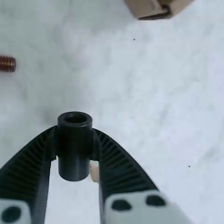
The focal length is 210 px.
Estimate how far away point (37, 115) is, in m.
0.151
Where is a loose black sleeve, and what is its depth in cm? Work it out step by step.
Pixel: (74, 152)
Edge pixels: (73, 111), (76, 181)
Span in pixels = sqrt((76 - 73)**2 + (181 - 111)**2) = 70 px
Real span ~ 4.3 cm
Distance from the camera = focal length * real span / span in pixels = 210 * 4.3 / 70 = 12.9 cm
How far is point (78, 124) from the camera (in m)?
0.119
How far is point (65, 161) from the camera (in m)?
0.126
